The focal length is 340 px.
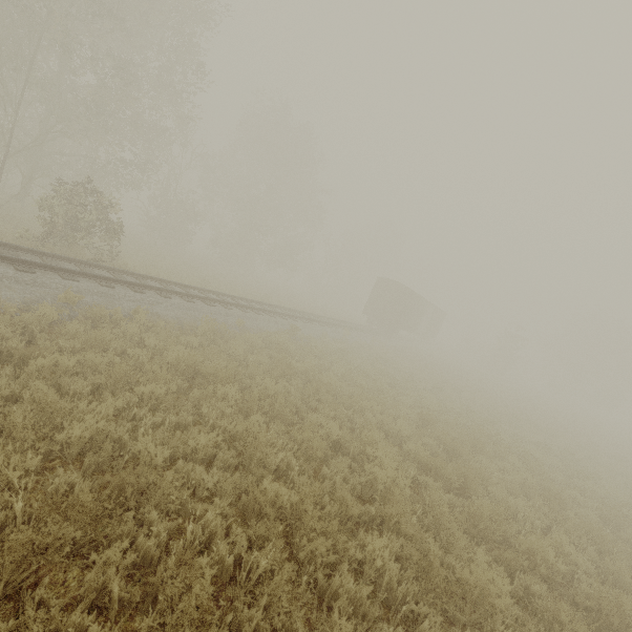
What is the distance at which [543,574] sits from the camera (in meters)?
5.90

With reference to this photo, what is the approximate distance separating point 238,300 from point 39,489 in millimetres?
13464

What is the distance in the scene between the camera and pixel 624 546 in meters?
7.42

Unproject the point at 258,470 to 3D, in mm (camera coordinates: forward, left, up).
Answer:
(5227, 883, -2383)

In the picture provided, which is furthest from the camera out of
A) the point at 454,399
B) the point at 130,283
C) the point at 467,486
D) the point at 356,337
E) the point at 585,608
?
the point at 356,337

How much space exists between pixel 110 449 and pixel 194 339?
205 inches

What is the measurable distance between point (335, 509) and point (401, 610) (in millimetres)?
1366

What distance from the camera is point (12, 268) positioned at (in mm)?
8271

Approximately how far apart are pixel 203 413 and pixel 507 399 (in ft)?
82.9

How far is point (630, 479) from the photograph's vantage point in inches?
594

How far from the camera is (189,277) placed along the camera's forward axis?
750 inches

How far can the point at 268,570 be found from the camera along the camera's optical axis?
3699 mm

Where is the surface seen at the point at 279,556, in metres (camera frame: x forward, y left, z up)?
(3.88, 0.41, -2.73)

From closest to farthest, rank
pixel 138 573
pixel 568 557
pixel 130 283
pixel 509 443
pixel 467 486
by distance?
pixel 138 573
pixel 568 557
pixel 467 486
pixel 130 283
pixel 509 443

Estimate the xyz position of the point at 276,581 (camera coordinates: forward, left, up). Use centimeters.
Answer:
(344, 40, -266)

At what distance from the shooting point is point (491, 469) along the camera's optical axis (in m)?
9.54

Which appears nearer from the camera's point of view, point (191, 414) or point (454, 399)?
point (191, 414)

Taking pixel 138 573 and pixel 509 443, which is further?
pixel 509 443

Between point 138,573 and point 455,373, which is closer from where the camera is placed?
point 138,573

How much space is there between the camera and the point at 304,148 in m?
34.2

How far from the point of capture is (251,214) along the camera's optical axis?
33778 mm
